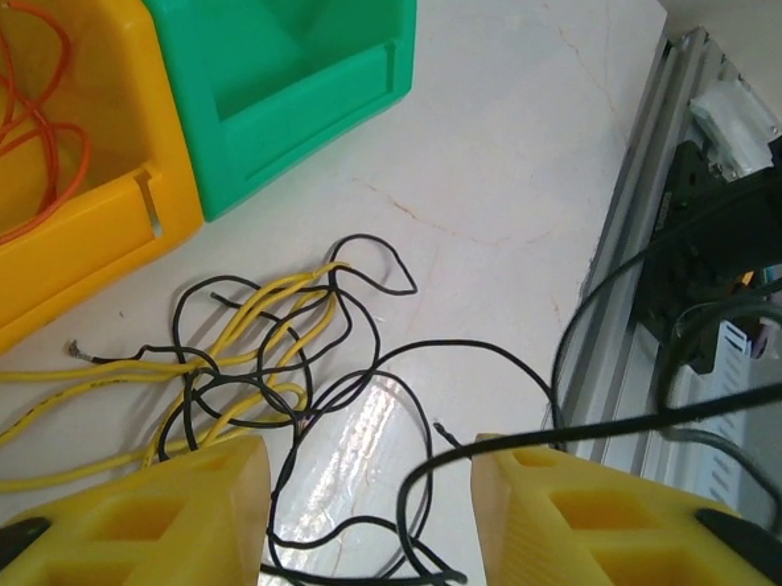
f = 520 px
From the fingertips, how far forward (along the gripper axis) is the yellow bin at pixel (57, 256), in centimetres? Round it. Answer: About 5 cm, forward only.
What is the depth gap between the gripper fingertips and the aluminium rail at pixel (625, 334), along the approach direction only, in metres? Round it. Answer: 0.20 m ahead.
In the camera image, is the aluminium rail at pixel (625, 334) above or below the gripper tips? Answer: In the camera image, the aluminium rail at pixel (625, 334) is above the gripper tips.
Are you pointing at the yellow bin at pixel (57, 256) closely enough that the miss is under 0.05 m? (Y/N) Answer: N
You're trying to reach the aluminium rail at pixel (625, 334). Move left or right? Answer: Right.
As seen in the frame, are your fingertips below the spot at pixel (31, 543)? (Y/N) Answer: N.
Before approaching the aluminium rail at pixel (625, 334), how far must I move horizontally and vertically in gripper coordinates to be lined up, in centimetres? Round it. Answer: The gripper should go 16 cm right and 10 cm down.
